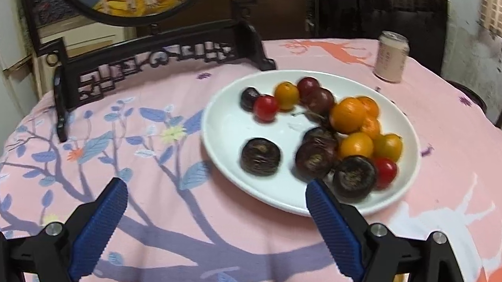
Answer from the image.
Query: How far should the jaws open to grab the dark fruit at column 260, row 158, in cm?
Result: 3.8 cm
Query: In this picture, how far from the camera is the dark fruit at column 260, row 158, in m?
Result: 0.219 m
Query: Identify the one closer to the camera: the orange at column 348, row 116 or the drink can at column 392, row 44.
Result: the orange
